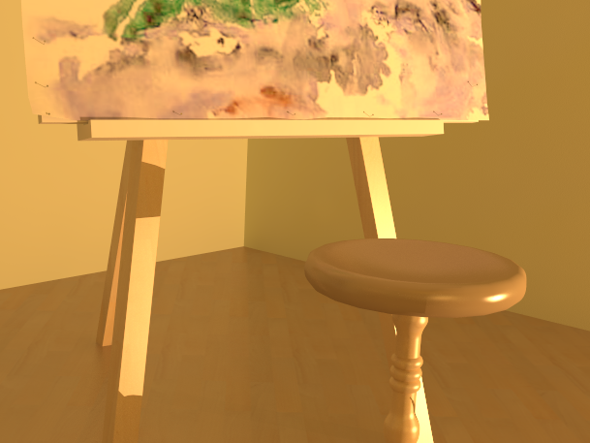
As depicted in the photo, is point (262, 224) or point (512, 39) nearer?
point (512, 39)

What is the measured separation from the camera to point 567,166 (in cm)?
294

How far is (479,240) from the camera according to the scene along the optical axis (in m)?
3.19

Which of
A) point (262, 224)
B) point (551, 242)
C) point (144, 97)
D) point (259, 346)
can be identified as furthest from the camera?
point (262, 224)

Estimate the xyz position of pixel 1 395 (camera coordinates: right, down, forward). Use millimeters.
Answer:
(-738, 438, 2126)

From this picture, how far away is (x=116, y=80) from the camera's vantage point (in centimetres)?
149

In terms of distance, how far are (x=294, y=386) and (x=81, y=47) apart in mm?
1176

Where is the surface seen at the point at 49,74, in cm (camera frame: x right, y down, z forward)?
(-41, -25, 142)

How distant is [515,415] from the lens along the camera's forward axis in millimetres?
2184

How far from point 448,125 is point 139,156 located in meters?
1.87

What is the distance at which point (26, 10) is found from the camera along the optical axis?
4.61 feet

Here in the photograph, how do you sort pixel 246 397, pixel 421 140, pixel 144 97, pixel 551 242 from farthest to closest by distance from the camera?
pixel 421 140 > pixel 551 242 > pixel 246 397 > pixel 144 97

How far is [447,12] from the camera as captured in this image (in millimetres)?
1923

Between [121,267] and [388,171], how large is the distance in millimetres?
1982

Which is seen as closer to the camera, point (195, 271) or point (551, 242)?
point (551, 242)

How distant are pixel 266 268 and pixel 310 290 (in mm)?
374

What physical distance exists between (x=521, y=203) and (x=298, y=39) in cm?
160

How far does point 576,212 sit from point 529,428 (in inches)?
41.5

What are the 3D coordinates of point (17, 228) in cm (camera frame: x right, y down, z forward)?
(-101, 2, 310)

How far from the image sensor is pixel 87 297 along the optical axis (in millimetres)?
3042

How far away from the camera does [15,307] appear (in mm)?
2871

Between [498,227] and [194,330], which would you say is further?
[498,227]

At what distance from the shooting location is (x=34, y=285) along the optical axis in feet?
10.4
